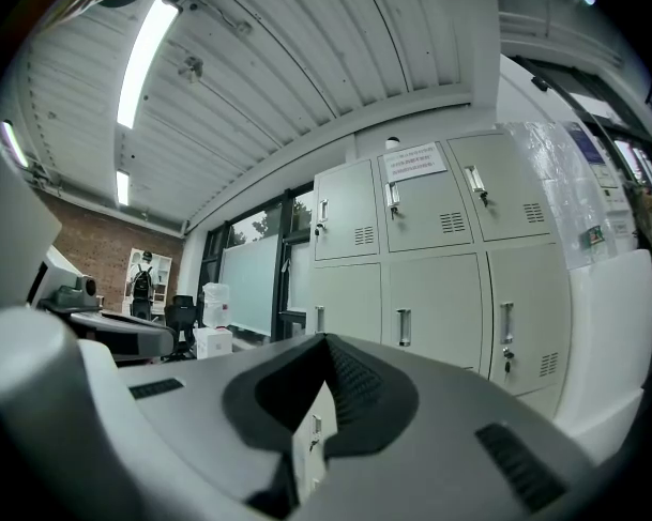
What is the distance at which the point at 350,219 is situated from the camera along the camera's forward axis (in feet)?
1.977

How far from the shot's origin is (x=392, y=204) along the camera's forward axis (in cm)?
52.5

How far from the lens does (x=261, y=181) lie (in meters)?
1.910

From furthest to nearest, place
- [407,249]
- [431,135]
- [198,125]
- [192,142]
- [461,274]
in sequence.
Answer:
[192,142] → [198,125] → [431,135] → [407,249] → [461,274]

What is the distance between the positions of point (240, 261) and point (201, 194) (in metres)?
1.552

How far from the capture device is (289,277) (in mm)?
1747

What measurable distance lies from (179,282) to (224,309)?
128.07 inches

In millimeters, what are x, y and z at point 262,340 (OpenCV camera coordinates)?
(-797, 1021, 1865)

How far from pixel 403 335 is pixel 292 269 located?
57.36 inches

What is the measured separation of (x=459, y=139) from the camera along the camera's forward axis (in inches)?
16.41

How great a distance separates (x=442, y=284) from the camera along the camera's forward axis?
40.0 centimetres

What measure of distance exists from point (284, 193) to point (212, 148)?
3.670 feet

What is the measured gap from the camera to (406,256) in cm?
47.2

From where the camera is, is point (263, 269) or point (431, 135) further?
point (263, 269)

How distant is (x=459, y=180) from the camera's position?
41.1 centimetres

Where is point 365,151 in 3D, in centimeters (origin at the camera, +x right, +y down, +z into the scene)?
(33.9, -93.2, 120.1)

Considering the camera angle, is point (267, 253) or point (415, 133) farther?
point (267, 253)

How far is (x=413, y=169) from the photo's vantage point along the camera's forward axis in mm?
502

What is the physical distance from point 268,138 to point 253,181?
23.73 inches

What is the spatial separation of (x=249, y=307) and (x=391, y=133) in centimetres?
253.1

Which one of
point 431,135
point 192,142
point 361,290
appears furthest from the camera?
point 192,142

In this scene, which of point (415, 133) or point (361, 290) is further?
point (415, 133)

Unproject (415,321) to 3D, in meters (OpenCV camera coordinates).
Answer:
(0.259, 0.178, 0.419)
